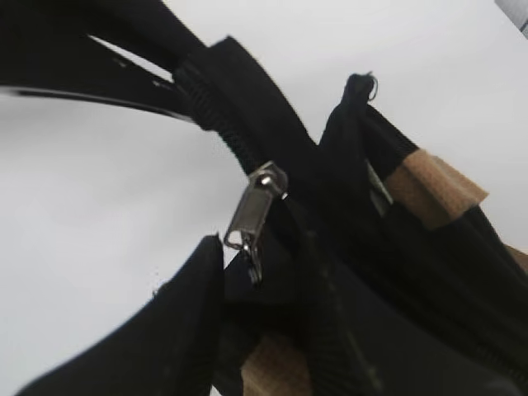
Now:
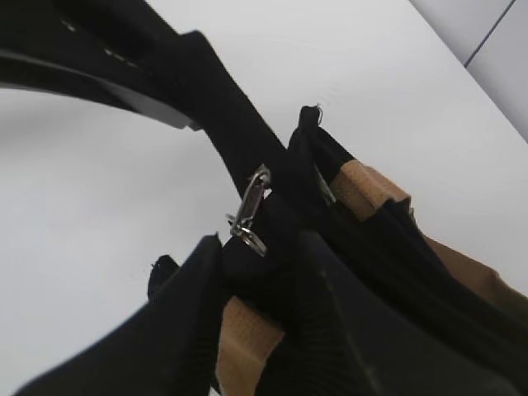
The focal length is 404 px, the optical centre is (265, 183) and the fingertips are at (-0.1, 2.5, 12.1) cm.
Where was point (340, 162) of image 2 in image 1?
[401, 153]
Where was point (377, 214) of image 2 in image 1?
[455, 225]
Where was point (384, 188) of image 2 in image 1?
[463, 190]
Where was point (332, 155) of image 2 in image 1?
[391, 144]
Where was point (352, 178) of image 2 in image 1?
[420, 176]
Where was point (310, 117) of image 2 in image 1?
[359, 90]
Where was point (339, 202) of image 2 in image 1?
[398, 204]
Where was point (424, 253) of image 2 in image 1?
[513, 271]
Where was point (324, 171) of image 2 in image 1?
[377, 163]
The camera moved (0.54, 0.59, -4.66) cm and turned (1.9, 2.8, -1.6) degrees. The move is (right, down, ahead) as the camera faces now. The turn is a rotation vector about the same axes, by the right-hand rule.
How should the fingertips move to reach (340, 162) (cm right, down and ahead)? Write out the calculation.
Match in image 1: (401, 153)
Lens distortion: small
Corrected for the turn = (401, 153) rotated by (-1.9, -2.8, 1.6) degrees = (380, 170)
Disparity in x = 380 - 340 = 40 px
Pixels from centre = 380 - 265 = 115 px
Depth = (focal length × move right - pixels from centre × move ahead) / disparity = (404 × 0.54 - 115 × (-4.66)) / 40 = (218.16 - (-535.9)) / 40 = 754.06 / 40 = 18.9 cm
Right of the camera = (x - centre x) × depth / focal length = (340 - 265) × 18.9 / 404 = 3.5 cm
Down from the camera = (y - centre y) × depth / focal length = (162 - 183) × 18.9 / 404 = -1.0 cm
Offset = (right, down, depth) - fingertips = (3.5, -1.0, 18.9) - (-0.1, 2.5, 12.1) = (3.6, -3.5, 6.8) cm
Between the fingers? no
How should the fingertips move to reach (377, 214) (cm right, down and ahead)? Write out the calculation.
Match in image 1: (455, 225)
Lens distortion: small
Corrected for the turn = (455, 225) rotated by (-1.9, -2.8, 1.6) degrees = (431, 242)
Disparity in x = 431 - 377 = 54 px
Pixels from centre = 431 - 265 = 166 px
Depth = (focal length × move right - pixels from centre × move ahead) / disparity = (404 × 0.54 - 166 × (-4.66)) / 54 = (218.16 - (-773.56)) / 54 = 991.72 / 54 = 18.4 cm
Right of the camera = (x - centre x) × depth / focal length = (377 - 265) × 18.4 / 404 = 5.1 cm
Down from the camera = (y - centre y) × depth / focal length = (214 - 183) × 18.4 / 404 = 1.4 cm
Offset = (right, down, depth) - fingertips = (5.1, 1.4, 18.4) - (-0.1, 2.5, 12.1) = (5.2, -1.1, 6.3) cm
Between the fingers? no
